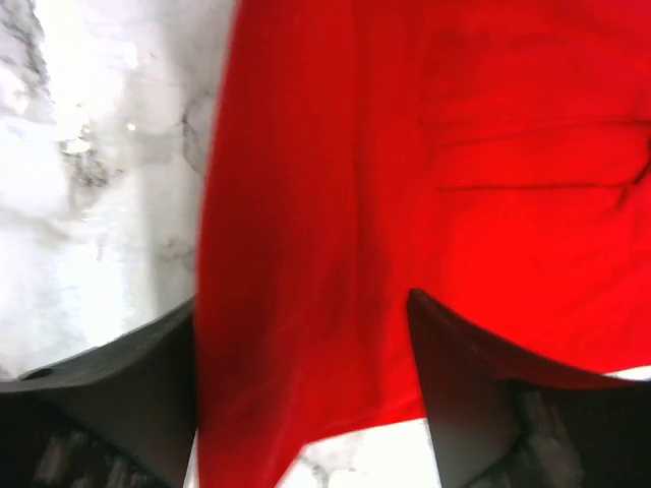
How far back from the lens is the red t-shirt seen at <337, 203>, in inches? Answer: 6.2 in.
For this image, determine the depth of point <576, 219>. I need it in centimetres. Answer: 20.3 cm.
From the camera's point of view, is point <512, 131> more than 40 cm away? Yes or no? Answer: No.
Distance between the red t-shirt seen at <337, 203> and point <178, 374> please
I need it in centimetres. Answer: 8.4 cm.
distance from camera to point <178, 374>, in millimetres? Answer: 108 mm.
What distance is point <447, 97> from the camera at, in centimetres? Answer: 17.1 cm.
